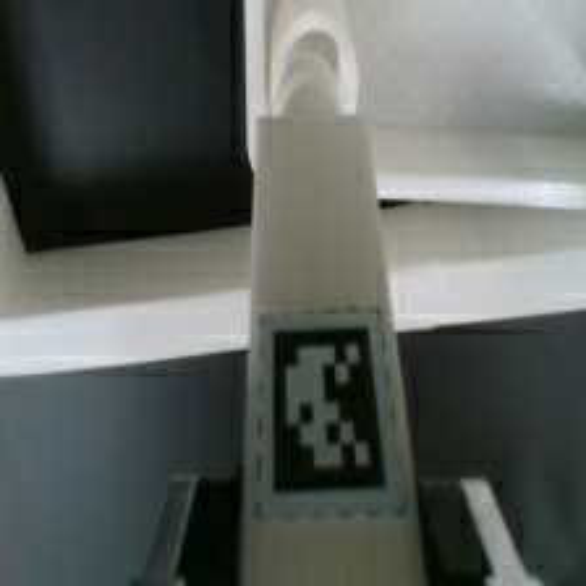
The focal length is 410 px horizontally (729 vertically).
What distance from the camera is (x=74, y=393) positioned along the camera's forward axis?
0.244 metres

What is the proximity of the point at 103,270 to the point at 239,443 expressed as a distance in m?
0.104

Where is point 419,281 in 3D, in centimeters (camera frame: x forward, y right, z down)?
(18.9, 5.6, -0.2)

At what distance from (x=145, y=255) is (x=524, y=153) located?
182 millimetres

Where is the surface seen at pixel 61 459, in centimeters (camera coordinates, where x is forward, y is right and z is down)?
(26.3, -15.0, 6.1)

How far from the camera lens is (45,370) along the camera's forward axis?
0.198 meters

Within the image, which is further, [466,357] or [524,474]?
[524,474]

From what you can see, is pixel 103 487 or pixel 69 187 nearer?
pixel 69 187

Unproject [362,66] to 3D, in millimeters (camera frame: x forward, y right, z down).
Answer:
(180, 28, -54)

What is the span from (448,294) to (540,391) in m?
0.107

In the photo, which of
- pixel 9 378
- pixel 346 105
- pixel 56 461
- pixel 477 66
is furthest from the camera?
pixel 56 461

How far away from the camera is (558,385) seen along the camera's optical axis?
0.254 m

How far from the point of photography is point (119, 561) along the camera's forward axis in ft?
0.995

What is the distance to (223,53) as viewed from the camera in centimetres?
17.8

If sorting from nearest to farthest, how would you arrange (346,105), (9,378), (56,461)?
1. (346,105)
2. (9,378)
3. (56,461)

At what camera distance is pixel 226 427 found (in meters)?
0.258

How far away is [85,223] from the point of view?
8.06 inches

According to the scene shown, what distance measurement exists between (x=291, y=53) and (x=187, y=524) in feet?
0.340

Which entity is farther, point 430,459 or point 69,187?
point 430,459

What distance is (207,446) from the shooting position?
263mm

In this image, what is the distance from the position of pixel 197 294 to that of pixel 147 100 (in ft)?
0.174

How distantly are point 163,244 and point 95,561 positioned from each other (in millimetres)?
177

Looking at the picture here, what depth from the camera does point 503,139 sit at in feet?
0.635
